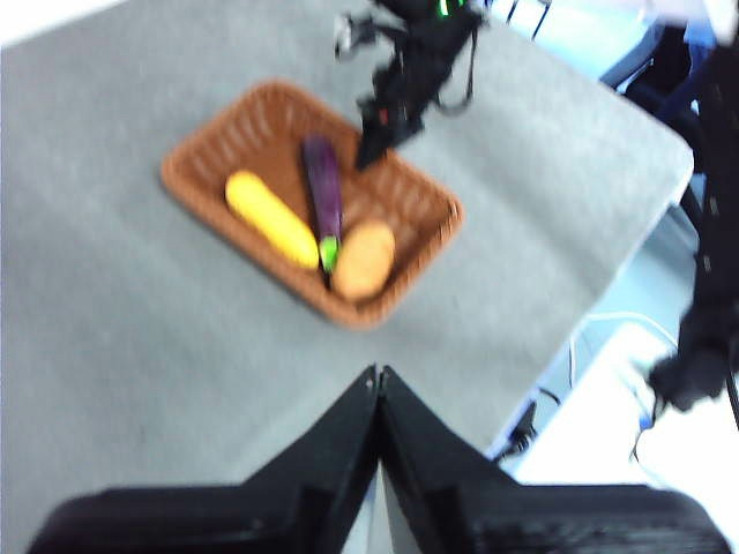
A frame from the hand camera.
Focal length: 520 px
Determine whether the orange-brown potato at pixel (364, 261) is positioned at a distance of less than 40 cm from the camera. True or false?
false
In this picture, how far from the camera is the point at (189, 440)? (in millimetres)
roughly 486 mm
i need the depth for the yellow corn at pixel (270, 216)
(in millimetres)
roughly 577 mm
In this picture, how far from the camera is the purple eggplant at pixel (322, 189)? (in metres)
roughly 0.621 m
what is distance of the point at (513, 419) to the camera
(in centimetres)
roughly 55.5 cm
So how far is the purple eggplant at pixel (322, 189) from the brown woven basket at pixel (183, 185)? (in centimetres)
roughly 15.4 cm
